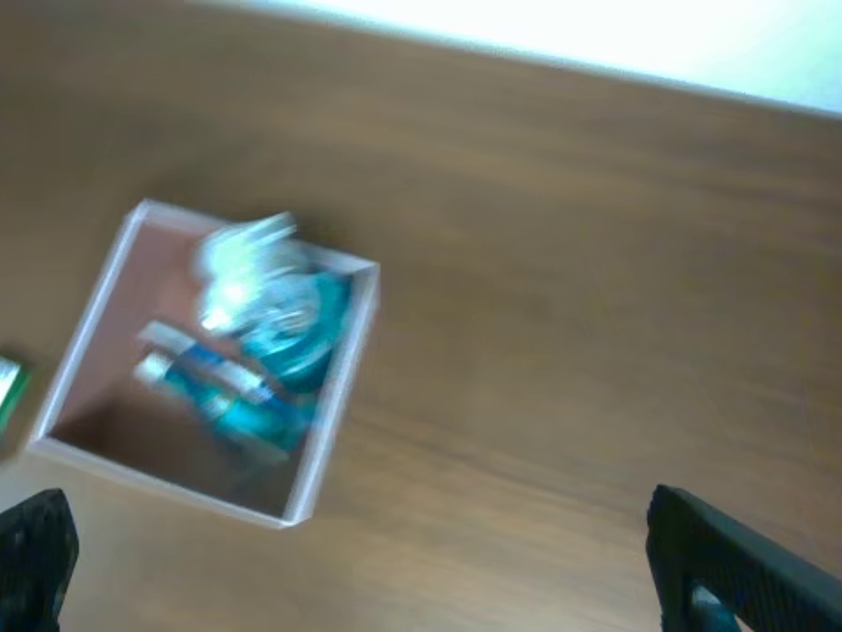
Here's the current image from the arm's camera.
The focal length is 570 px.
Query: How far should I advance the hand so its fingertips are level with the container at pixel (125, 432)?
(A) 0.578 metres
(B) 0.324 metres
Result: (B) 0.324 metres
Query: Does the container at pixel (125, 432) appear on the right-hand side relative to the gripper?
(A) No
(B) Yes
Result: (A) No
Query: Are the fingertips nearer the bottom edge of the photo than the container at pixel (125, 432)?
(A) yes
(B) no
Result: (A) yes
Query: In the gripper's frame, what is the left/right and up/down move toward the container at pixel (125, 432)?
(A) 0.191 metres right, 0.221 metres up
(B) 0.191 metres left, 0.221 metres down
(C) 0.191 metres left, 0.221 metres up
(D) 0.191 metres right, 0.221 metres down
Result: (B) 0.191 metres left, 0.221 metres down
